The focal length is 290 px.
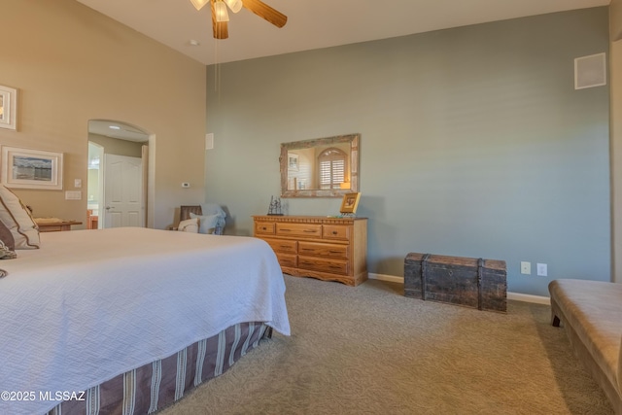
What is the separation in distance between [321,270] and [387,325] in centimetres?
139

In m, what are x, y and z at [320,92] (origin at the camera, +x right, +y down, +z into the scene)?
(0.13, -1.64, 4.15)

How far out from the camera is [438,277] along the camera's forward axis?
9.48 feet

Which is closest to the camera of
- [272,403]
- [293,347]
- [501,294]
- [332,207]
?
[272,403]

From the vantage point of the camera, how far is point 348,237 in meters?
3.45

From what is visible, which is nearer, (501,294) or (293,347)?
(293,347)

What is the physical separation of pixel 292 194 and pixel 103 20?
3.25 meters

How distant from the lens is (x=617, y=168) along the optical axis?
270 centimetres

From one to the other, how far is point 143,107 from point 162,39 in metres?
1.03

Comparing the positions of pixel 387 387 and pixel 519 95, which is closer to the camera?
pixel 387 387

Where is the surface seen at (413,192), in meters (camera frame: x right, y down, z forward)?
(1.26, -0.18, 3.57)

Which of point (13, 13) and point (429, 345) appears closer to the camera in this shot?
point (429, 345)

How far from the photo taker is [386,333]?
85.4 inches

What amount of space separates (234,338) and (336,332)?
83 centimetres

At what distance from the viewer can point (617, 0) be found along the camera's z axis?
2.64 meters

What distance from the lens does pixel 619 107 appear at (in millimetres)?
2703

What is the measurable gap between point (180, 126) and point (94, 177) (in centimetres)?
516

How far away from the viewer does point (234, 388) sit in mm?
1511

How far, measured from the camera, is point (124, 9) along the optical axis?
3.48m

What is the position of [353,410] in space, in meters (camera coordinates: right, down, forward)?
(0.20, 0.96, 1.36)

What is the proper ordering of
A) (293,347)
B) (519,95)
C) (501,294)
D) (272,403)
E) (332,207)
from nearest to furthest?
1. (272,403)
2. (293,347)
3. (501,294)
4. (519,95)
5. (332,207)

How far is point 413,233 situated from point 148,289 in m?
3.06

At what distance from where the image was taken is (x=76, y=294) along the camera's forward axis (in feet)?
3.27
